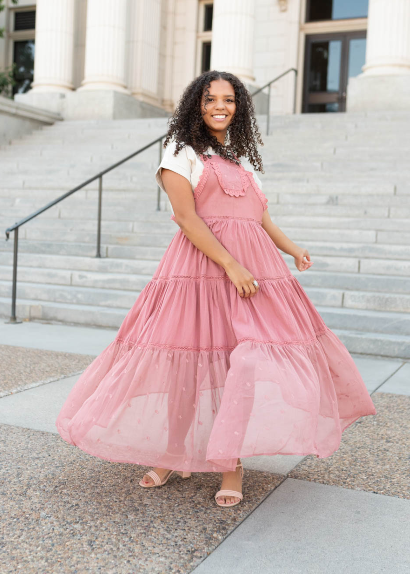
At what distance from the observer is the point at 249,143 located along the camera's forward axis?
290 cm

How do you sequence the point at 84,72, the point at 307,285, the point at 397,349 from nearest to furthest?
1. the point at 397,349
2. the point at 307,285
3. the point at 84,72

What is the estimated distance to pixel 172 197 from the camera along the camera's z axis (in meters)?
2.64

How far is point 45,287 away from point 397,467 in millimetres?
5169

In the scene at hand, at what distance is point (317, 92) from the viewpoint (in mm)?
18062

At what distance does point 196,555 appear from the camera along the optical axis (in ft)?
7.11

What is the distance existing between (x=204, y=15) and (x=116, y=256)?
13.8 m

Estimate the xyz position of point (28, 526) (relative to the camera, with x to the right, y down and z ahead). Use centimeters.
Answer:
(-64, 87, 236)

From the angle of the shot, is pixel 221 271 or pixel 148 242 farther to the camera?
pixel 148 242

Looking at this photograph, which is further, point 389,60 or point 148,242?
point 389,60

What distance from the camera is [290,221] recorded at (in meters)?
8.17

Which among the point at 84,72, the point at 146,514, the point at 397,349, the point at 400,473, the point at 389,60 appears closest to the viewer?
the point at 146,514

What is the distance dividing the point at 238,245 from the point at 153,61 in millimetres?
15988

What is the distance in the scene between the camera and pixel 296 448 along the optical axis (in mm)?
2299

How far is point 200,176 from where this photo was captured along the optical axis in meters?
2.65

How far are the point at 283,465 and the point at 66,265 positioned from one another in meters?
5.51

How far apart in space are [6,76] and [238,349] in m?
18.8

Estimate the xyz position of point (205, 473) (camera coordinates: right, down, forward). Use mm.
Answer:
(2, 842, 2943)

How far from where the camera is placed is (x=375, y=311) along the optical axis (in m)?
6.21

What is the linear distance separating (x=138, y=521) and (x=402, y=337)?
3885mm

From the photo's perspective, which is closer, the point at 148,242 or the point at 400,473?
the point at 400,473

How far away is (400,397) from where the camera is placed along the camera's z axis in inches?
170

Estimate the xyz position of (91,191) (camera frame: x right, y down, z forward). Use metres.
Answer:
(-1.84, -1.55, 10.52)
